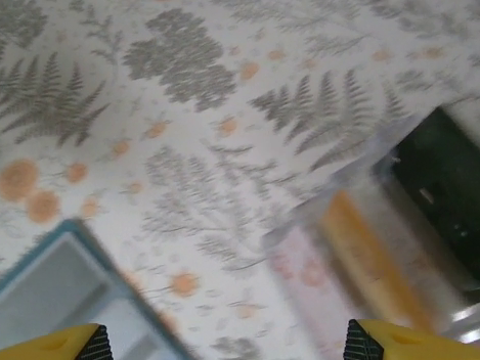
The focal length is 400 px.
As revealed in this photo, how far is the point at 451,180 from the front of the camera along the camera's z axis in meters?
0.193

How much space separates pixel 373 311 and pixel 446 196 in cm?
7.6

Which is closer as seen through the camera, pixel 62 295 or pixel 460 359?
pixel 460 359

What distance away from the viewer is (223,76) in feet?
1.170

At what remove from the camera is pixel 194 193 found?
316 millimetres

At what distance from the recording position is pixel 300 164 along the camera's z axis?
1.029 feet

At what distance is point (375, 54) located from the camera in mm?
344

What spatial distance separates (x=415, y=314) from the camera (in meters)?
0.198

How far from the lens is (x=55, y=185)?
0.336 meters

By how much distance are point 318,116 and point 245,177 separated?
7.9 cm

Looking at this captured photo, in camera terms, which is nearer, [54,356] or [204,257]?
[54,356]

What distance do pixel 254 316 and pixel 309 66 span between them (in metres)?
0.213

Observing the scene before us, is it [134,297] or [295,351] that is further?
[134,297]

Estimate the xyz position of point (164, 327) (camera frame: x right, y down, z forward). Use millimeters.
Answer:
(-53, 104, 276)

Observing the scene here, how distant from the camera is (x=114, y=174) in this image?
13.09 inches

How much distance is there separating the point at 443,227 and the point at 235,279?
0.143 meters

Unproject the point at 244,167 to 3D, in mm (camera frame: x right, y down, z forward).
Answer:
(3, -10, 319)
